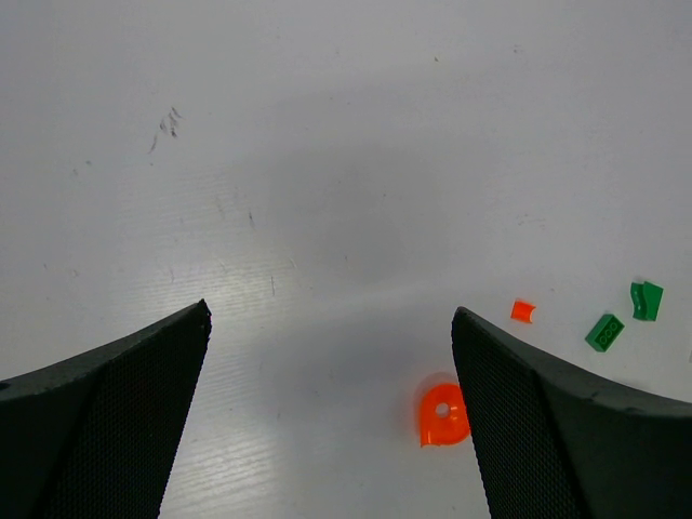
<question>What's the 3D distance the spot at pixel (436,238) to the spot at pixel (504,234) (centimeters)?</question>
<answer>6.4 centimeters.</answer>
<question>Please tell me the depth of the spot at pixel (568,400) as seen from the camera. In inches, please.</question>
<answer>2.8 inches.</answer>
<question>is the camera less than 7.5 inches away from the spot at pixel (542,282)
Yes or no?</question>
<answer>No.</answer>
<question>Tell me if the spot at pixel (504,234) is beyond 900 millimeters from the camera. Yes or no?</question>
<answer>No.</answer>
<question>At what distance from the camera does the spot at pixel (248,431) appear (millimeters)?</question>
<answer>331 millimeters.</answer>
